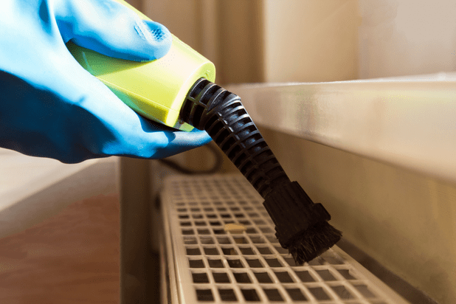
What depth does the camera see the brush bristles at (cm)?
33.7
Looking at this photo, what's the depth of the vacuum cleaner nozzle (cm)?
34.4
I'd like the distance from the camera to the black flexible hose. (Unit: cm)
35.0
